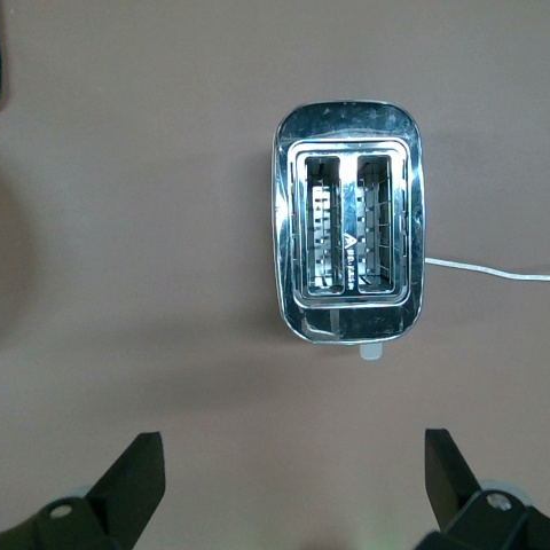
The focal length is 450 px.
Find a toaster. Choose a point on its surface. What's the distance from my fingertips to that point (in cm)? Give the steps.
Where the fingertips would meet: pixel (294, 438), depth ~ 16.4 cm
Toaster: pixel (348, 222), depth ~ 45.3 cm
Ahead = object depth - fingertip depth = 45.3 - 16.4 = 28.9 cm
Right of the fingertips ~ 3.7 cm
Down from the fingertips ~ -11.5 cm
Total distance = sqrt(ahead**2 + right**2 + down**2) = sqrt(28.9**2 + 3.7**2 + (-11.5)**2) = 31.3 cm
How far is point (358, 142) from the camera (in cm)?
44.2
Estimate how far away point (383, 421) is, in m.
0.665
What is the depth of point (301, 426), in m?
0.663
